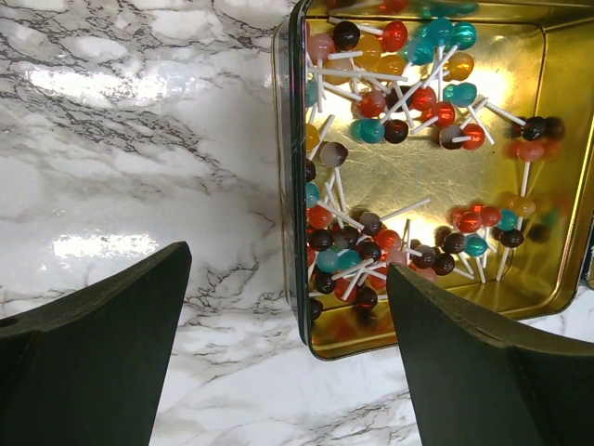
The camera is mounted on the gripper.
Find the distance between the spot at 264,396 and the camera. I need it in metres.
0.251 m
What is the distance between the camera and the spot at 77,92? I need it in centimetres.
17.1 cm
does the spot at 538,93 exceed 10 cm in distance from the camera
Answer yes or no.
yes
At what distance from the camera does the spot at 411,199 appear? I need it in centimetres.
22.8 cm
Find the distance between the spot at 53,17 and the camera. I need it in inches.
6.3 in
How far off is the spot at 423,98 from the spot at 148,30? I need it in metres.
0.143 m
